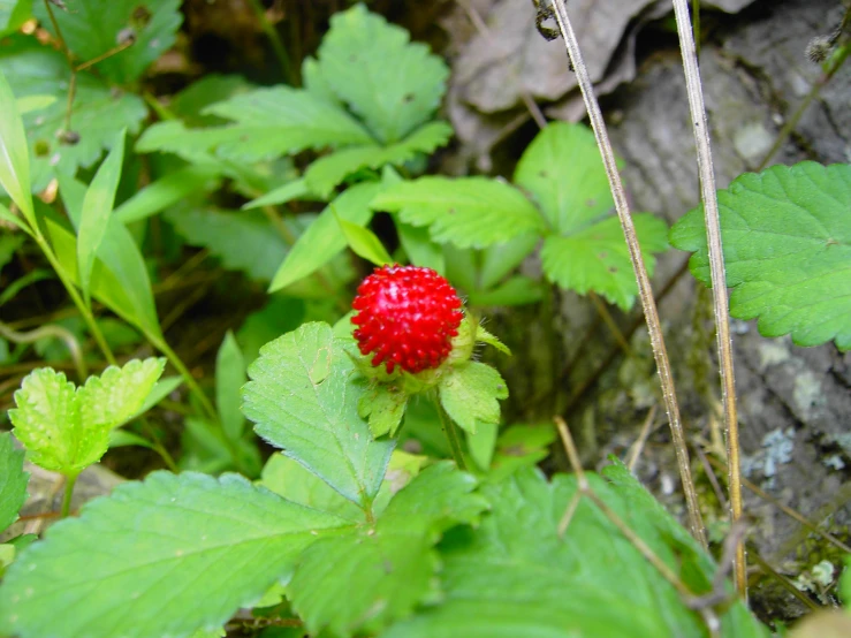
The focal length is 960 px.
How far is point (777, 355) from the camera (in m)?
0.123
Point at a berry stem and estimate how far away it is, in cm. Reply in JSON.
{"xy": [451, 437], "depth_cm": 10.1}
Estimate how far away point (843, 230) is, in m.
0.102
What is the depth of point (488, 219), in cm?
13.2
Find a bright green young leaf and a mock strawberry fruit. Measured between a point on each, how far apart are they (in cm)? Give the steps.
Bright green young leaf: pixel (317, 411), depth ≈ 9.8 cm
Mock strawberry fruit: pixel (407, 318), depth ≈ 9.1 cm
Gap across the image ≈ 1.3 cm
Depth gap = 9.8 - 9.1 = 0.7 cm
Straight-line distance = √(gap across the image² + depth gap²) = √(1.3² + 0.7²) = 1.5 cm
